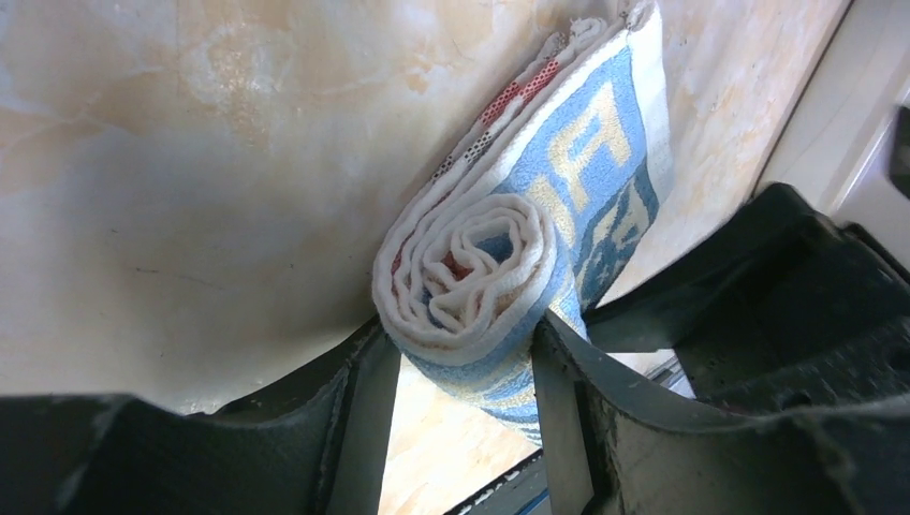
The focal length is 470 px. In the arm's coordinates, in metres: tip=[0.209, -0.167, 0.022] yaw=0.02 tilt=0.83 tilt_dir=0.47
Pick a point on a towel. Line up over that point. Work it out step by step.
Towel: pixel (510, 244)
Going straight down, the gripper lands at: (462, 317)
Offset right in the image ≈ 0.011 m
Offset up in the image ≈ 0.027 m
Image right, in the arm's axes = (cos(yaw), sin(yaw)) = (cos(0.02), sin(0.02)) = (1.000, 0.020)
Image up, in the arm's axes = (-sin(yaw), cos(yaw)) = (-0.020, 1.000)
Move = offset right · image right + offset up · image up = 0.011 · (1.000, 0.020) + 0.027 · (-0.020, 1.000) = (0.010, 0.027) m
New position = tip + move = (0.209, -0.167) + (0.010, 0.027) = (0.219, -0.140) m
Distance to move = √(0.010² + 0.027²) = 0.029 m
Lined up before the move (within 0.02 m)? 0.029 ≥ 0.02, so no
